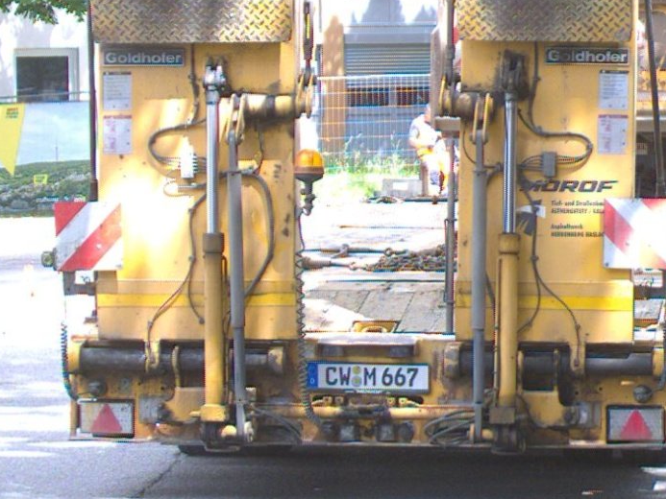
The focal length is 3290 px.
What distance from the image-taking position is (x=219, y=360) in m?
13.2

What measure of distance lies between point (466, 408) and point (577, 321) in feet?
2.00

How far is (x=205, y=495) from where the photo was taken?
1418 cm

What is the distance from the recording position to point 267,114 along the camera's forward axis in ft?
43.0

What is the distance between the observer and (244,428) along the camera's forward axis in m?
13.3

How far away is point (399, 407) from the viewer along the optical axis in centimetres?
1334

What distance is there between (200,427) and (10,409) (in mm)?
5149

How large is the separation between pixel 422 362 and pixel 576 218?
86 cm

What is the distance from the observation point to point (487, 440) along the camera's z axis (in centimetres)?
1333

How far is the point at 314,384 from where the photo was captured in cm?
1344

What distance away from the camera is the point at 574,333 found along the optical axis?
13102 mm

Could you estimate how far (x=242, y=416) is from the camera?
1329cm

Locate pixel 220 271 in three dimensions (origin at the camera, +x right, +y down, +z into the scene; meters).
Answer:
(-0.45, 0.09, 13.24)

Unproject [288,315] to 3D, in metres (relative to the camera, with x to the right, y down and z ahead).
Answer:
(-0.18, 0.27, 13.31)

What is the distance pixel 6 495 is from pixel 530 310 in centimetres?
271

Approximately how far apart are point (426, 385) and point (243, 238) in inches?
37.9

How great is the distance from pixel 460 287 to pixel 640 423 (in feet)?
6.79

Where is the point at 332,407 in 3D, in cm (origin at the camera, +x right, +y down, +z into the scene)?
(0, 63, 1333)
